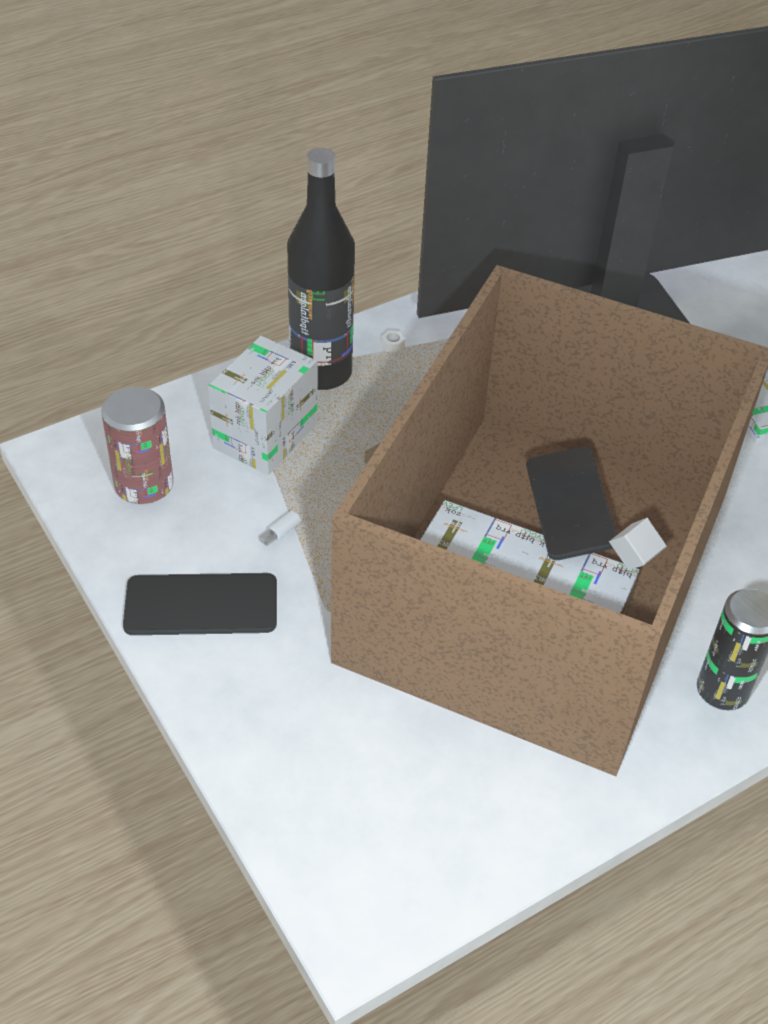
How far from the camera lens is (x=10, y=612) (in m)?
2.144

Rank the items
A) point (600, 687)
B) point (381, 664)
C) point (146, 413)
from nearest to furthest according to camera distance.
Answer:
point (600, 687) < point (381, 664) < point (146, 413)

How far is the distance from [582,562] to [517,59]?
2330mm

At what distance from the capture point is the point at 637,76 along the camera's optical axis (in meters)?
1.426

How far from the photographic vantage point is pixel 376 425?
1.568m

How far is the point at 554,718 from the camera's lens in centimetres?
124.2

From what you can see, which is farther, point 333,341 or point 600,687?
point 333,341

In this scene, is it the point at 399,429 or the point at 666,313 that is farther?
the point at 666,313

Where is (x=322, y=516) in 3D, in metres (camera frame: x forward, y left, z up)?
(1.471, 0.068, -0.005)

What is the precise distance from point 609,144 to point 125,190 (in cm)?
167.5

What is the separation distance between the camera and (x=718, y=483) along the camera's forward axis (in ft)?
4.003

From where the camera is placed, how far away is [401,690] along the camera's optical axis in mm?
1320

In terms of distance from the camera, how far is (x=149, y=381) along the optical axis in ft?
8.249

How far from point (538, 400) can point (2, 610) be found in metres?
1.046

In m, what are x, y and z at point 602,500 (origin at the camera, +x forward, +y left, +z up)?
(1.366, -0.223, 0.012)

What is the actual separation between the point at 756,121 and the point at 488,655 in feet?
2.403

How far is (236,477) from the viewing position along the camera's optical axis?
1.506 m
